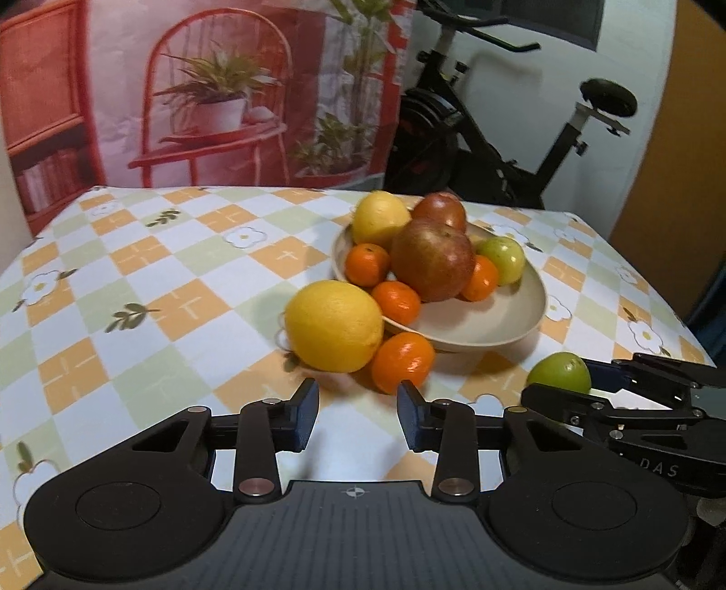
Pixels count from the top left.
Which half of a non-mirrored copy of this photo contains the part of the beige bowl located at (508,318), right or left?
Right.
Dragging the mouse pointer from the large lemon located at (334,325) to the green apple located at (561,372) in this image, which way would it move, left or right?
Right.
Rebuilding this photo as paper cutout layers, should the large lemon located at (334,325) be placed behind the exercise bike located at (473,130)?
No.
For the shortest reach from an image edge to the checked floral cloth located at (136,272), should the arm enter from the left or right edge?
Left.
